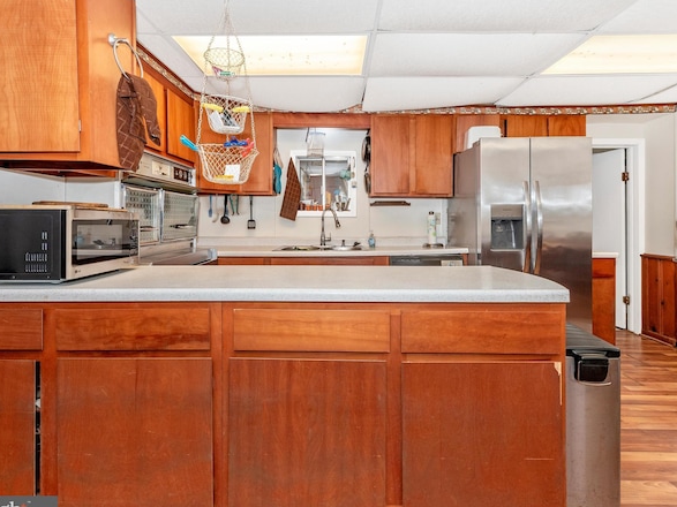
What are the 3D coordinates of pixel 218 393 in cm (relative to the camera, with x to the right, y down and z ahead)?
(-41, 48, 159)

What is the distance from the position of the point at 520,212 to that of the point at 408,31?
1.66 metres

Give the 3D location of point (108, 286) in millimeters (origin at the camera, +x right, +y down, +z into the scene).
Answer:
(-800, 115, 1624)

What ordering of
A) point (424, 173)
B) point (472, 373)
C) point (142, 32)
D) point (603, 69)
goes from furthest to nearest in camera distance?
point (424, 173) > point (603, 69) > point (142, 32) > point (472, 373)

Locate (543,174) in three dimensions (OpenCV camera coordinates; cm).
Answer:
(155, -60, 351)

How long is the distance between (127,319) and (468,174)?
2914 mm

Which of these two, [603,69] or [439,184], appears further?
[439,184]

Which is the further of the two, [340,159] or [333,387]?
[340,159]

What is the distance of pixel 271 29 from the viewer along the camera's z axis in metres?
2.58

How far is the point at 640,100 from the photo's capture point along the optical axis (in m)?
3.96

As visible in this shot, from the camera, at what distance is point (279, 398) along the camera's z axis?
1.58 m

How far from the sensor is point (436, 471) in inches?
61.7

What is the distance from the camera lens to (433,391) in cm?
156

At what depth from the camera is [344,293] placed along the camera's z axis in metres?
1.56

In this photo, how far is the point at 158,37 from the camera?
2.65m

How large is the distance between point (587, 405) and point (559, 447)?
0.20 meters

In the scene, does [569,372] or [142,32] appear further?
[142,32]

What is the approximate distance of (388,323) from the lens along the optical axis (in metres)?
1.56

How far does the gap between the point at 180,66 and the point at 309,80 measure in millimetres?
879

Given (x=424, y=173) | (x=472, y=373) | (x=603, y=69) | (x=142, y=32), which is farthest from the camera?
(x=424, y=173)

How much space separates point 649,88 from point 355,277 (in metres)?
3.20

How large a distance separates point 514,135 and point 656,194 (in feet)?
5.02

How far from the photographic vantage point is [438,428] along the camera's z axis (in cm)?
157
